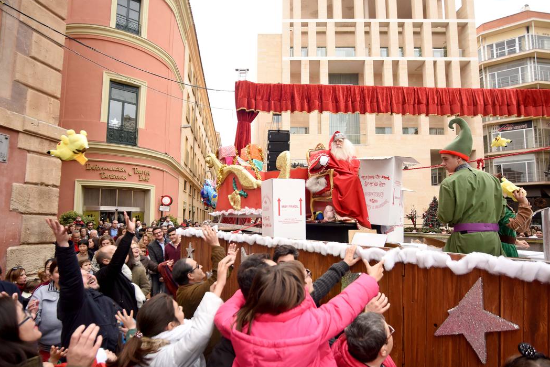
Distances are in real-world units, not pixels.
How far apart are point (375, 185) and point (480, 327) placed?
11.5 ft

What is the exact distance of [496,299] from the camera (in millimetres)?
1645

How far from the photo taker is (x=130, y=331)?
6.71ft

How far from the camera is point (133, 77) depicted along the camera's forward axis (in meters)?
13.5

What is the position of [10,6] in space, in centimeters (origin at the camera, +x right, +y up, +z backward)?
(-418, 278, -504)

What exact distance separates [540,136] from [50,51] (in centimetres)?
3267

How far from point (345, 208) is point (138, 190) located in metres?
11.4

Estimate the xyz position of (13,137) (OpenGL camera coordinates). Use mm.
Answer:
(-4164, 731, -4969)

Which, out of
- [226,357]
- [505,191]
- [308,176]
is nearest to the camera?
[226,357]

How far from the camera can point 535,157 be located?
25.5 m

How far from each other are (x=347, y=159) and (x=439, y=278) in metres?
3.51

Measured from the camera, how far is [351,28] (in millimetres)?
26527

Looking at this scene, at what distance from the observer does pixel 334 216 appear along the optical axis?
4.82 meters

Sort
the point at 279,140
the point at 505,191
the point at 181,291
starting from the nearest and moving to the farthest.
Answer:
the point at 181,291 → the point at 505,191 → the point at 279,140

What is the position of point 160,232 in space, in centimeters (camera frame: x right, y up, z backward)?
(-245, -106, -666)

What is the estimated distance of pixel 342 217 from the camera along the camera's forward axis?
4737 millimetres

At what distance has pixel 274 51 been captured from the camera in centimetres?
3112

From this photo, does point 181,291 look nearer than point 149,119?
Yes

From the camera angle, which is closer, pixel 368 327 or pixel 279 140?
pixel 368 327

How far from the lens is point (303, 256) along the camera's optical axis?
118 inches

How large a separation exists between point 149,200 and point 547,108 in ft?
48.7

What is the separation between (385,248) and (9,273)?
4633mm

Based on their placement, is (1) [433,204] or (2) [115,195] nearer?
(2) [115,195]
